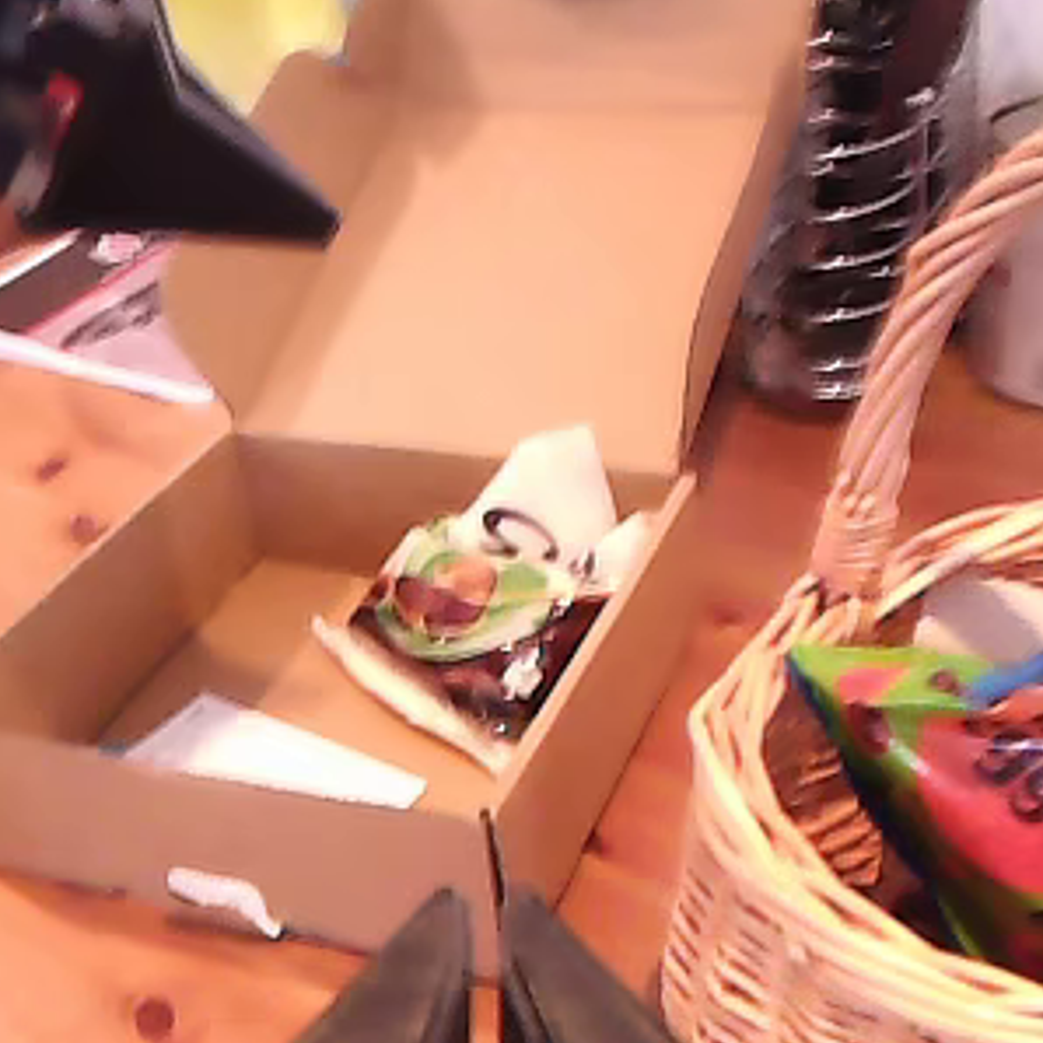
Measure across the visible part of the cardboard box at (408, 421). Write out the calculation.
Physical size ≈ 22.4 cm
Opposite edges: (171, 303), (691, 563)
Size in the image = √((691 - 171)² + (563 - 303)²) = 581 px
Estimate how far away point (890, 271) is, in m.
0.706
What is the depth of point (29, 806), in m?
0.496
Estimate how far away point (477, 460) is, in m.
0.606
